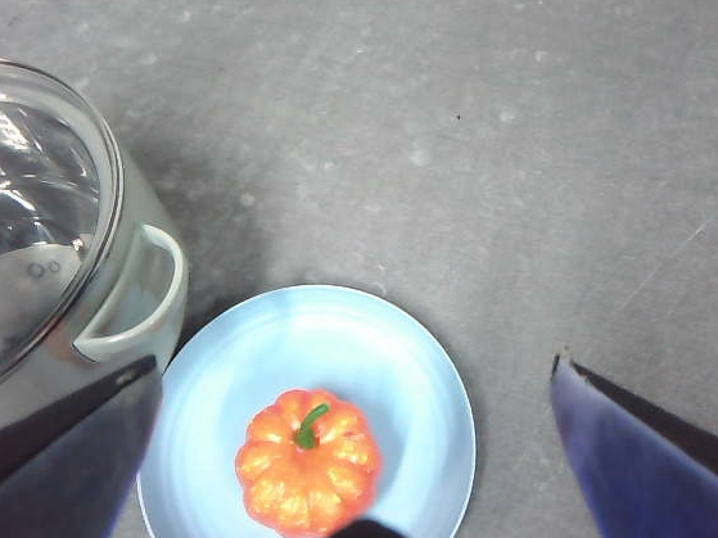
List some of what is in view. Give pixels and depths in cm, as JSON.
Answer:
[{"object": "blue plate", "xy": [425, 378], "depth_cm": 37.8}]

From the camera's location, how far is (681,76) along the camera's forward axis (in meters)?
0.507

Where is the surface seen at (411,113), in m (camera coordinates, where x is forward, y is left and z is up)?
(0.499, -0.046, 0.135)

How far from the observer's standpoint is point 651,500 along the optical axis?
96 millimetres

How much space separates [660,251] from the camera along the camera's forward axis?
42.5 cm

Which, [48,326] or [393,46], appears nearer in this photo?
[48,326]

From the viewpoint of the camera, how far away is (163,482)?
1.152 feet

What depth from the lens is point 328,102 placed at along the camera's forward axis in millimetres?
508

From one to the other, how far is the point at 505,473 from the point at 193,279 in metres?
0.251

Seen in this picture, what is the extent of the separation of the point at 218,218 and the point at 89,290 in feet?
0.602

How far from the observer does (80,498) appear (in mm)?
97

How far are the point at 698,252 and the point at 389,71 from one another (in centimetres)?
29.3

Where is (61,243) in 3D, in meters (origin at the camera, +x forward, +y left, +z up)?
(0.423, 0.217, 0.019)

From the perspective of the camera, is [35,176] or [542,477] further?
[35,176]

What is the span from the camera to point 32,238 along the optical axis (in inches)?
16.48

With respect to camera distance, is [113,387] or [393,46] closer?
[113,387]

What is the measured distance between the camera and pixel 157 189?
46.6 cm

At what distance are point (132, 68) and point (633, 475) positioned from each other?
550mm
